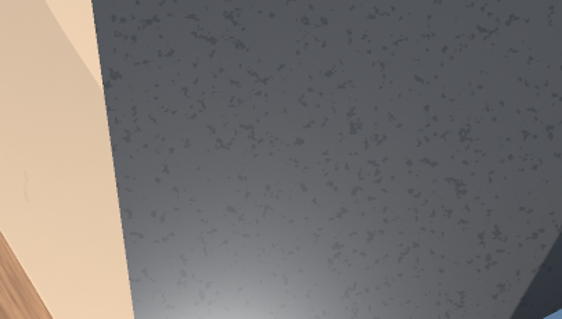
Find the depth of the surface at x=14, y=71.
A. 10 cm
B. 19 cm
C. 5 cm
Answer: B
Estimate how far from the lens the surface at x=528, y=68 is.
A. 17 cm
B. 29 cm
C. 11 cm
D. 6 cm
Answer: A
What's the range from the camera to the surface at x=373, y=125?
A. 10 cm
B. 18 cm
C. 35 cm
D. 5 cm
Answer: B
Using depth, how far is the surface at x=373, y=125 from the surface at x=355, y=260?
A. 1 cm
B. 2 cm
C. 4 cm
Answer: C
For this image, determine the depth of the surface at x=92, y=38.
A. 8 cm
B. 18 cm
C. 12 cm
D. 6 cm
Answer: B
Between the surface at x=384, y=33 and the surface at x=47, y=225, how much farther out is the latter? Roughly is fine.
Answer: 3 cm
